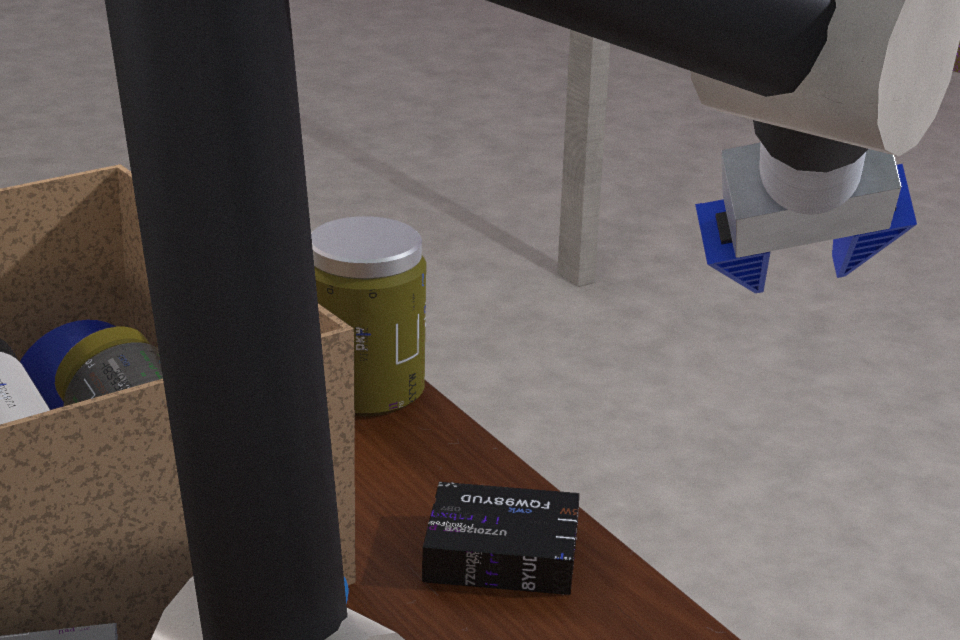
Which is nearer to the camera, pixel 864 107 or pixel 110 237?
pixel 864 107

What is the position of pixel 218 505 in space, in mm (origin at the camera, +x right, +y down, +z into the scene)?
(-87, 62, 557)

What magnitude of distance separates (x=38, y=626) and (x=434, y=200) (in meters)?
2.518

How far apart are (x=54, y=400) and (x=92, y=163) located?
98.97 inches

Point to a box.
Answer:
(501,538)

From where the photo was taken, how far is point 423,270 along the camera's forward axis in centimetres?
115.9

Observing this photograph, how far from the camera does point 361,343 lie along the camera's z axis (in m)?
1.148

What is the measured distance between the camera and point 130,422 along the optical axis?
2.818 feet

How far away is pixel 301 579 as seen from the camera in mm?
577

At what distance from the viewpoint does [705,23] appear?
558 mm

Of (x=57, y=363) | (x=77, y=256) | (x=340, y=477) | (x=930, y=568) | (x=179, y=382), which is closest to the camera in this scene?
(x=179, y=382)

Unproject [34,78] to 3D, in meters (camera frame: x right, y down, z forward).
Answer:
(-1.064, -0.577, 3.980)

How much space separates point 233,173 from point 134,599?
1.535ft

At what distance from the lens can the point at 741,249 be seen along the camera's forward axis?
0.799 metres

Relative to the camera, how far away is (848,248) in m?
0.838

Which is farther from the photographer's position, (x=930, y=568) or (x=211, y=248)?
(x=930, y=568)

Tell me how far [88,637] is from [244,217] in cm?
39.3

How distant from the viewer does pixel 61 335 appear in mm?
1085
